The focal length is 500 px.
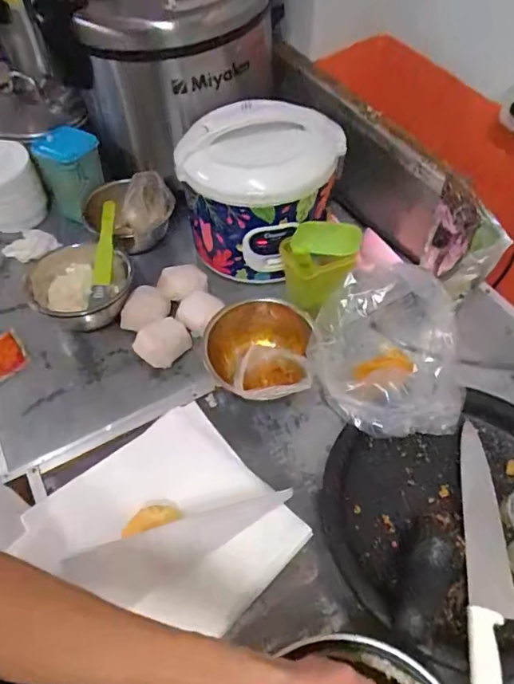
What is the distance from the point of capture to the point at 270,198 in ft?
2.421

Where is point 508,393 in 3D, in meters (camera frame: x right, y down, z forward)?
(0.367, 0.075, 0.725)

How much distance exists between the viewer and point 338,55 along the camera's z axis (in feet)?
3.424

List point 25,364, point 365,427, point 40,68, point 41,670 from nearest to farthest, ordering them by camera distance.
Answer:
1. point 41,670
2. point 365,427
3. point 25,364
4. point 40,68

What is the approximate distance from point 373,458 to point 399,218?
20.66 inches

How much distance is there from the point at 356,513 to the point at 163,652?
32.6cm

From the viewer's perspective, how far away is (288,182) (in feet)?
2.388

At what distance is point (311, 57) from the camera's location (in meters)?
1.037

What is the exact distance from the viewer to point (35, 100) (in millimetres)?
1083

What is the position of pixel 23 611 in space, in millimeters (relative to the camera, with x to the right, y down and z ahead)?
(-165, 190, 350)

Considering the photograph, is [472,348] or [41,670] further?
[472,348]

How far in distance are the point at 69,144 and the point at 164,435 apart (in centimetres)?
59.3

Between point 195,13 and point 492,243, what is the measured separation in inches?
22.30

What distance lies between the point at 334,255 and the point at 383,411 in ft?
0.759

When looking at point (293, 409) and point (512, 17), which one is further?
point (512, 17)

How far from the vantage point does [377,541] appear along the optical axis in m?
0.604

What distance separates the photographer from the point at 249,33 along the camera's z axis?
0.765 m

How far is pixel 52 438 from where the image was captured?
28.24 inches

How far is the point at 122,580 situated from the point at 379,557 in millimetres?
300

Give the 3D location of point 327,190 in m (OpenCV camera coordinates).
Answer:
(0.109, -0.236, 0.768)

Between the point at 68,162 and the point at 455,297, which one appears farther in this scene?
the point at 68,162

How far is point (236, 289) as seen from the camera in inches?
33.96

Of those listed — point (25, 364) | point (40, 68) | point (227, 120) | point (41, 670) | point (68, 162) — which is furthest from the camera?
point (40, 68)
